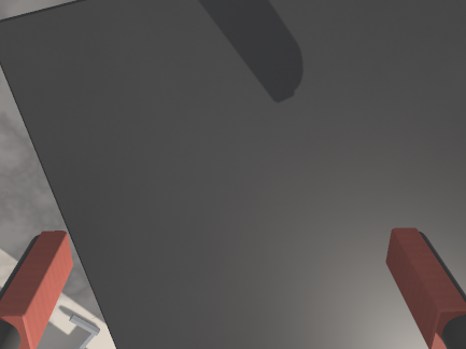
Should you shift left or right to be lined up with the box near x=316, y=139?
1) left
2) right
2

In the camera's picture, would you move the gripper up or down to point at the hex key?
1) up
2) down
2

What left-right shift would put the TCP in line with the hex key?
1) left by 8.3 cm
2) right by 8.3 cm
1

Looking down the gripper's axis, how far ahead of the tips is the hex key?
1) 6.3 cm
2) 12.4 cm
1

